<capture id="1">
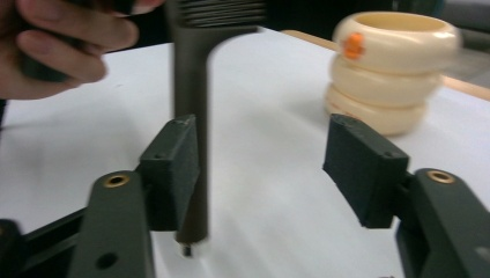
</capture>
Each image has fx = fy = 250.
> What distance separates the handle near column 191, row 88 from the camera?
It's roughly 137 mm from the lens.
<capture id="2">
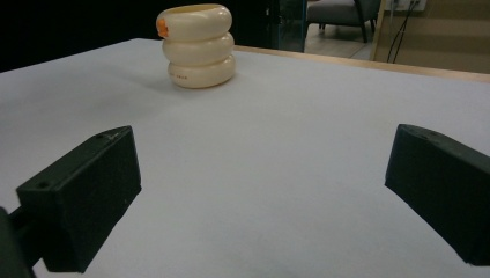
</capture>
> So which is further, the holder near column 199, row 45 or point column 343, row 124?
Farther: the holder near column 199, row 45
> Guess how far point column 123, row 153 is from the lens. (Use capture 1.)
Depth: 239 mm.
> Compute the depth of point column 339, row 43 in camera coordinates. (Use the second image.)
It's roughly 3120 mm from the lens.
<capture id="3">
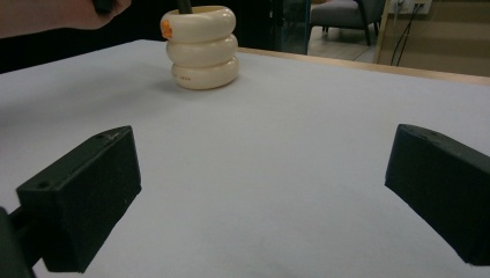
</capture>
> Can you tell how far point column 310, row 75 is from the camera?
Roughly 386 mm from the viewpoint.
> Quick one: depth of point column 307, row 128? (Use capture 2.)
Its depth is about 256 mm.
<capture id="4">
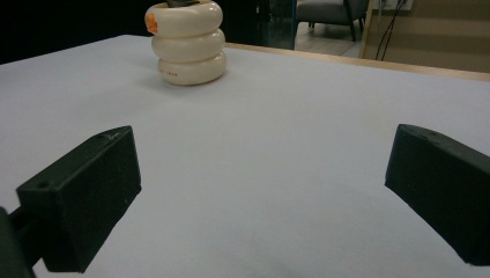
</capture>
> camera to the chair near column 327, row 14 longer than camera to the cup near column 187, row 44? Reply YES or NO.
YES
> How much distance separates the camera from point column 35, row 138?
Close to 266 mm.
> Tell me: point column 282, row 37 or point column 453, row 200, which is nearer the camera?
Point column 453, row 200 is nearer.
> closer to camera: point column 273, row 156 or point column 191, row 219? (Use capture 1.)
Point column 191, row 219.
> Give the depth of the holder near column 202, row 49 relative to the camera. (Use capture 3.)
Roughly 326 mm.
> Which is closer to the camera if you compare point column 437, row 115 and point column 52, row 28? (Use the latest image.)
Point column 437, row 115 is closer to the camera.
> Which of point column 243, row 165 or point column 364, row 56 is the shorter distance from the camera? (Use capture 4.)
Point column 243, row 165 is closer to the camera.
